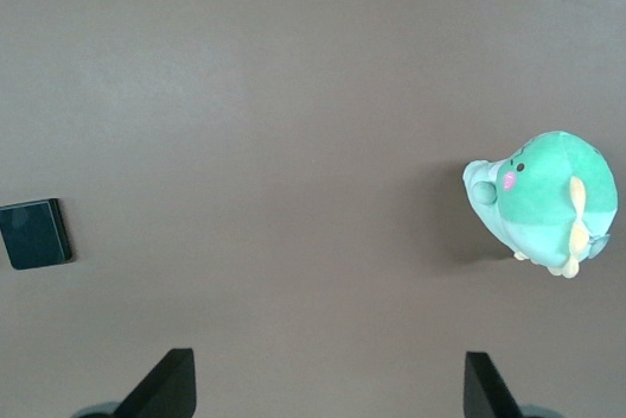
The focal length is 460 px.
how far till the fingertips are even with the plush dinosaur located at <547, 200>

228 millimetres.

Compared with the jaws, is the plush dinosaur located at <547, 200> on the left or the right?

Right.

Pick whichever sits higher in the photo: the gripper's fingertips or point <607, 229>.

Point <607, 229>.

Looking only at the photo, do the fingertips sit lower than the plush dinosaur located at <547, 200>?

Yes.

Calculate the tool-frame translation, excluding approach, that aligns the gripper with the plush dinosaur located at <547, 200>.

Right 168 millimetres; up 29 millimetres.

